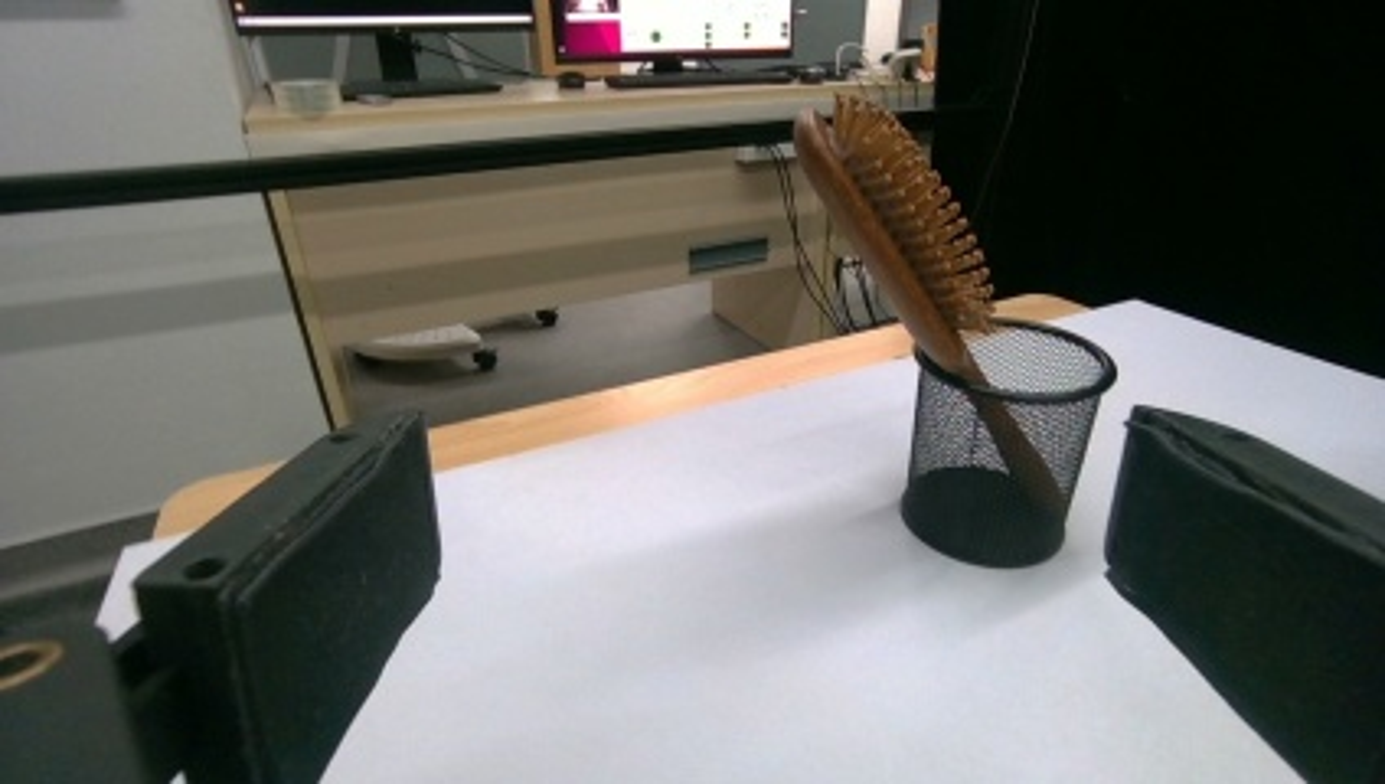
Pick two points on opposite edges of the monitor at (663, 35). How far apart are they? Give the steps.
Real size ~ 60.4 cm
Edges: (553, 35), (788, 35)
Apparent size = 788 - 553 = 235 px
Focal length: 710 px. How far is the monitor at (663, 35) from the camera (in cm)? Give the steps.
Depth = focal length * real size / apparent size = 710 * 60.4 / 235 = 182.5 cm
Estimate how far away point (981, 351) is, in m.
0.375
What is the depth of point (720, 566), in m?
0.351
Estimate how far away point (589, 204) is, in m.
1.478
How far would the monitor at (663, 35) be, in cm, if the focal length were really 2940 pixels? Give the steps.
Depth = focal length * real size / apparent size = 2940 * 60.4 / 235 = 755.6 cm
